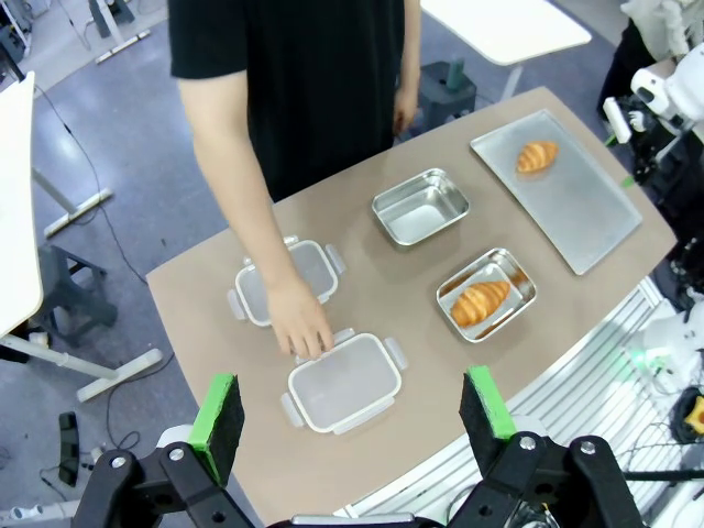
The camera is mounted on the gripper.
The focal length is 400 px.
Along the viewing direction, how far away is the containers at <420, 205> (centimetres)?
I'd estimate 85.2 centimetres.
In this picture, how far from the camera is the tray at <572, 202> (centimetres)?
Roughly 85.8 centimetres from the viewpoint.
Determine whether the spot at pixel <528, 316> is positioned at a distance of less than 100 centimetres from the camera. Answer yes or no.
yes
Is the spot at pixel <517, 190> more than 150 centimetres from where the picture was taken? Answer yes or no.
no
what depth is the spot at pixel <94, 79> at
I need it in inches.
90.5 inches or so.
